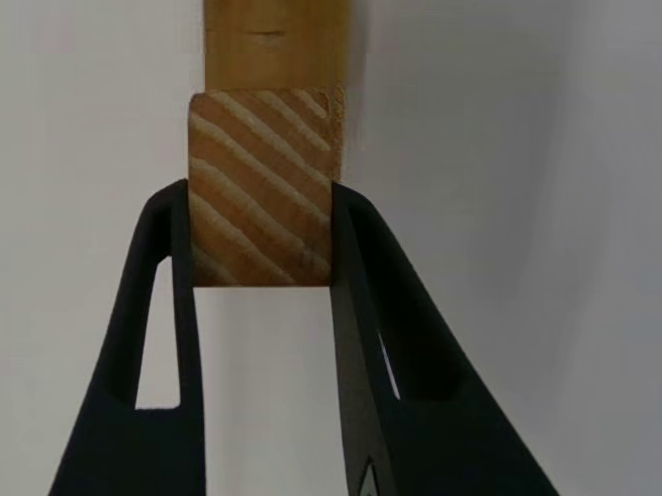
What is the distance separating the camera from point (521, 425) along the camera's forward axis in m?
0.232

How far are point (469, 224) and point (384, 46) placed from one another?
57mm

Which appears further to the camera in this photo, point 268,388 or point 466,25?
point 268,388

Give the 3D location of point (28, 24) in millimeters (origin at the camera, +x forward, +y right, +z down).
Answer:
(168, -84, -62)

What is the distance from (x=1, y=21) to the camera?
16.7 centimetres

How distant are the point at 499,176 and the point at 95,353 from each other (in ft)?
0.471

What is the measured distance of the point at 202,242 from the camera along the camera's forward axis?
0.119 m

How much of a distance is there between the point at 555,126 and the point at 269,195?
0.325 ft

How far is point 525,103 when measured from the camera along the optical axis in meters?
0.181

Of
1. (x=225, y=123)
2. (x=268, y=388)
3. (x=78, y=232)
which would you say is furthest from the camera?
(x=268, y=388)

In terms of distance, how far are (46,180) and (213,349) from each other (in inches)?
3.09

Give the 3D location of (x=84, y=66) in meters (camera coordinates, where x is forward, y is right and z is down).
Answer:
(0.174, -0.069, -0.051)

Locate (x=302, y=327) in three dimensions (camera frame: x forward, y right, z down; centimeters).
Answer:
(21.4, -1.0, 2.6)

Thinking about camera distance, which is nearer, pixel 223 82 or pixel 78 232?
pixel 223 82

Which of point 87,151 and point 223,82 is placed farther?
point 87,151

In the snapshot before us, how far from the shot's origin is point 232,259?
0.120 metres

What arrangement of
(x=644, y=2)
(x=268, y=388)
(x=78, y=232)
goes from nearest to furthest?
(x=644, y=2) < (x=78, y=232) < (x=268, y=388)

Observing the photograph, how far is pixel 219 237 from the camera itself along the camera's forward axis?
4.67 inches

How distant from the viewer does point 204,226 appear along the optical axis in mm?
118

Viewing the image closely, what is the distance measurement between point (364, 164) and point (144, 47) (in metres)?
0.069

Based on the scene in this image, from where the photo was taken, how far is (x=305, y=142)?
0.116 metres

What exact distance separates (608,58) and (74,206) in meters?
0.154

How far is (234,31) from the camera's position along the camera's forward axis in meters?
0.121
